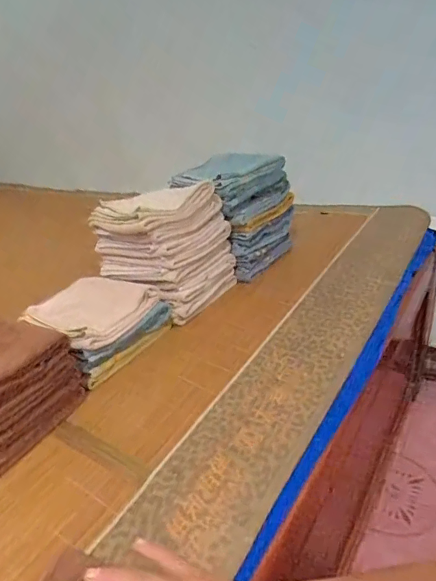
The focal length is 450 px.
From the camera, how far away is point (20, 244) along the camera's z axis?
156.4cm

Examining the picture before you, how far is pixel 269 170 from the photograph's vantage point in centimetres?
81.8

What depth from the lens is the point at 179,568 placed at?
390 mm

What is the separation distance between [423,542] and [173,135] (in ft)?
3.25

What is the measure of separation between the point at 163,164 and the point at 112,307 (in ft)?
2.05

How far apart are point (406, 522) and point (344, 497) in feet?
0.42

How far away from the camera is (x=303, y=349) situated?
659mm

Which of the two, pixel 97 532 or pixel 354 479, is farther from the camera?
pixel 354 479

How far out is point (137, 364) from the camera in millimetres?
652

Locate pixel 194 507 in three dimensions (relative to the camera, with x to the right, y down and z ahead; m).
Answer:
(-0.024, 0.222, 0.464)

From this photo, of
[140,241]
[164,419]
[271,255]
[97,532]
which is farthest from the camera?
[271,255]

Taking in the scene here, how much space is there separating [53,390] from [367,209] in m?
0.81

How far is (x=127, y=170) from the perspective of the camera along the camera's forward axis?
1376 millimetres

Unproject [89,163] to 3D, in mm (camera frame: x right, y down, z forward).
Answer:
(-447, -443, 1580)

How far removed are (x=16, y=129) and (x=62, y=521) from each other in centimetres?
160.3

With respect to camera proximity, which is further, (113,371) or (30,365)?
(113,371)

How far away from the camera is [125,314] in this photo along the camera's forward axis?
0.69m

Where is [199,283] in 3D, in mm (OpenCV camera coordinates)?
(-32, -12, 761)

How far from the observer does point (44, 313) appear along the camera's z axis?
2.262ft

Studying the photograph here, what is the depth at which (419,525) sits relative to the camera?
2.950 feet

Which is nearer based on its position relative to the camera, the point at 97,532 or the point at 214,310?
the point at 97,532

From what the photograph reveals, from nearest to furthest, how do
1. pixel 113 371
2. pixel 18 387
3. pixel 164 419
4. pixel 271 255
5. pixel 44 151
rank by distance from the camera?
pixel 18 387 → pixel 164 419 → pixel 113 371 → pixel 271 255 → pixel 44 151

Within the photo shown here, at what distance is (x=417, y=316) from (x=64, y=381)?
86.5 cm
